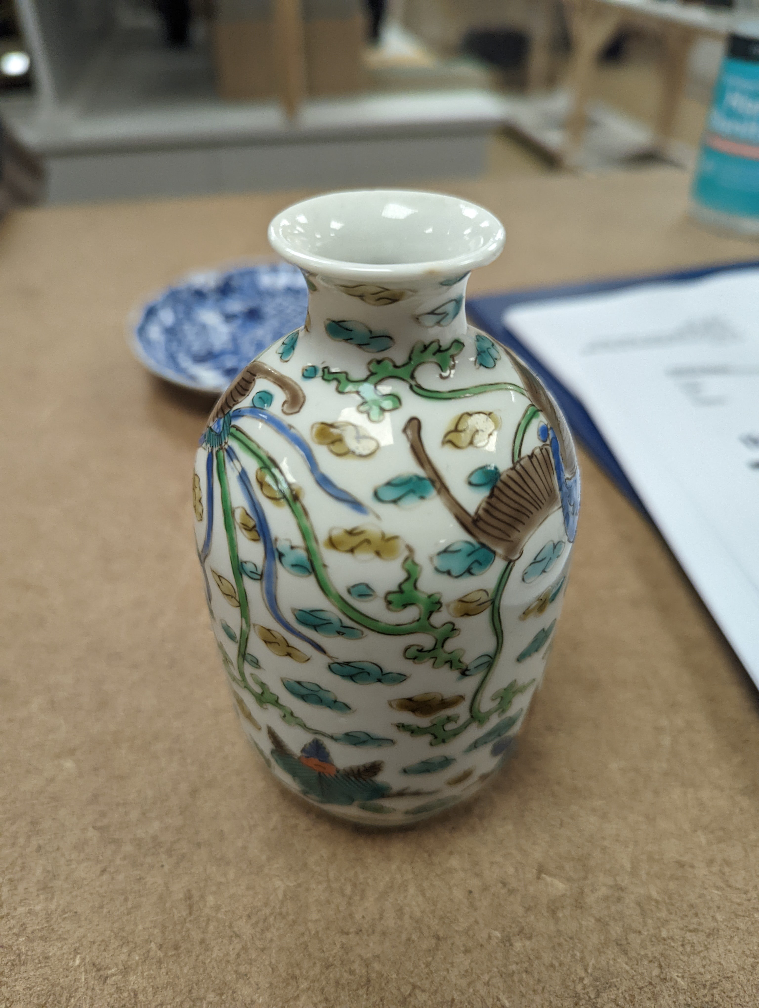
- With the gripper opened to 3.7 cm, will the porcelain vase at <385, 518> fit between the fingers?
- no
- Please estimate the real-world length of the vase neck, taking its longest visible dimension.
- 3.5 cm
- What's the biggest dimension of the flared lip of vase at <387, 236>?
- 5.5 cm
